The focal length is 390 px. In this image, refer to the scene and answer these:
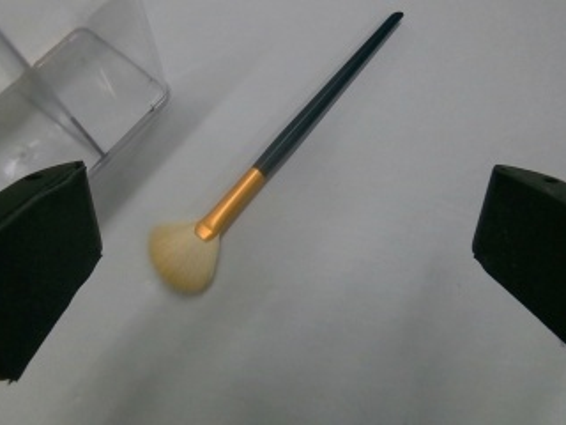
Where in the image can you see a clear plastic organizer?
(23, 98)

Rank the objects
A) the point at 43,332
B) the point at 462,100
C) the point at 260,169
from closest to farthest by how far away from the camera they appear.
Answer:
the point at 43,332
the point at 260,169
the point at 462,100

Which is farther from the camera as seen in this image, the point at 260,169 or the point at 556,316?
the point at 260,169

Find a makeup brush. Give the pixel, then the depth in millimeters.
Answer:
(262,174), 159 millimeters

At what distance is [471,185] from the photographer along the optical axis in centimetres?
17.2

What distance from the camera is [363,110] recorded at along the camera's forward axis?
177 mm

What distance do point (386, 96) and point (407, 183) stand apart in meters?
0.043

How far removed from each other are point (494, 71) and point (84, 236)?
0.196m

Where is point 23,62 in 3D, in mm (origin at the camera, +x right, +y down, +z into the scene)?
(-116, -67, 166)

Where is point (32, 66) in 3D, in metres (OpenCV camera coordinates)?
(-0.112, -0.065, 0.166)

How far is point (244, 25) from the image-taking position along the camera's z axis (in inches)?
7.26

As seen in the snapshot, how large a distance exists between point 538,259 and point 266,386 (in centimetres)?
10.2

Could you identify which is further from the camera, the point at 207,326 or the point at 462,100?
the point at 462,100

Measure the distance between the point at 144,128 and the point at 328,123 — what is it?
0.267 ft

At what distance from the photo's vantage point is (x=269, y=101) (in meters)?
0.174

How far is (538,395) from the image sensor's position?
0.149 metres

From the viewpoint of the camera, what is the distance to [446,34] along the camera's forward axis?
194 millimetres

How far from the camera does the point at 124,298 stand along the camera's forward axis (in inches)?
5.70

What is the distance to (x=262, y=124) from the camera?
17.1 cm
